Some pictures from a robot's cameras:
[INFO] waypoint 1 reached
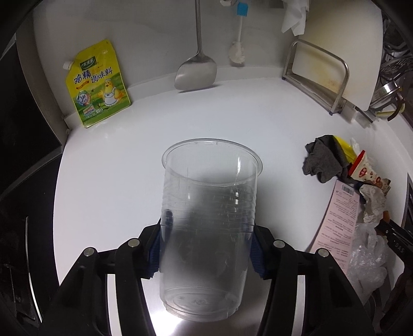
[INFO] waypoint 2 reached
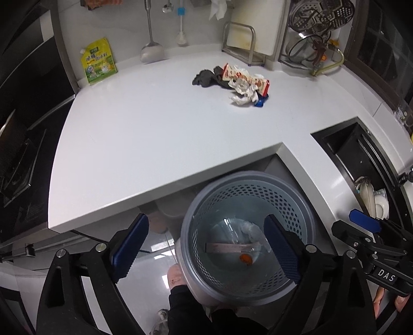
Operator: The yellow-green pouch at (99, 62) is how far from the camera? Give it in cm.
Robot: 39.5 cm
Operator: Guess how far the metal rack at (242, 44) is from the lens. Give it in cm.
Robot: 46.2 cm
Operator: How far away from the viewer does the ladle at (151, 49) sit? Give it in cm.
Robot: 43.0 cm
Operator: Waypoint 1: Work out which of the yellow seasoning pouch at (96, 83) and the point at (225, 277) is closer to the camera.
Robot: the point at (225, 277)
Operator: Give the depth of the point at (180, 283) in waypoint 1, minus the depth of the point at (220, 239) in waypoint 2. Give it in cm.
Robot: -40.7 cm
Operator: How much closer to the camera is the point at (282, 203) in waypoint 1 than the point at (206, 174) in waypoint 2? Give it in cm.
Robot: 7.3 cm
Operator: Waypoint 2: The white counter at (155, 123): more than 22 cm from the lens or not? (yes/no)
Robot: yes
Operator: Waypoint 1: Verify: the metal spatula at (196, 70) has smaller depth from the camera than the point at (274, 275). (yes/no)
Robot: no
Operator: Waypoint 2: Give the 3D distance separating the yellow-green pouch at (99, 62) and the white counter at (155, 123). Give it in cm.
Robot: 46.9 cm
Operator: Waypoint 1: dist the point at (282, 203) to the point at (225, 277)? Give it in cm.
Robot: 13.7 cm
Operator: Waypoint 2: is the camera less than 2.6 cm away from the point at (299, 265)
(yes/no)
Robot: no
